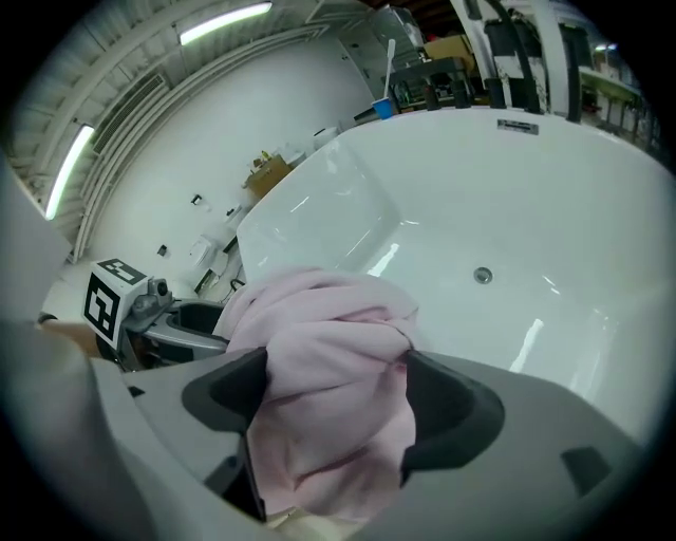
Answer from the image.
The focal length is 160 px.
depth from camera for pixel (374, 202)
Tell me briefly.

That's 73.9cm.

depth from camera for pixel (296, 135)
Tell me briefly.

That's 237.7cm.

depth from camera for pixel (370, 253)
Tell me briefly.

That's 76.6cm.

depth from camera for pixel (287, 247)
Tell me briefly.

That's 65.4cm.

